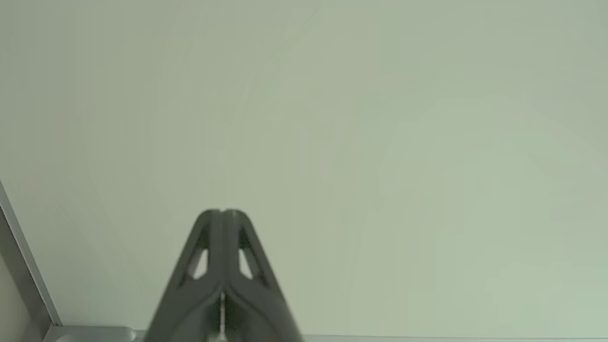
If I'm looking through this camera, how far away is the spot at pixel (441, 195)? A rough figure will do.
about 70 cm
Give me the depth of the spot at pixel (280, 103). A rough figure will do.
about 60 cm
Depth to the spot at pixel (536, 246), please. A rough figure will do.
about 76 cm
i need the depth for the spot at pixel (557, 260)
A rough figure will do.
about 78 cm
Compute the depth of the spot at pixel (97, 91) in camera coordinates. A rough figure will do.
about 57 cm
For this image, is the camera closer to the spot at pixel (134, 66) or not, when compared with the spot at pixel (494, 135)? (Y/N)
Y
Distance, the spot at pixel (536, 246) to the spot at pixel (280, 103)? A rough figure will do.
about 48 cm
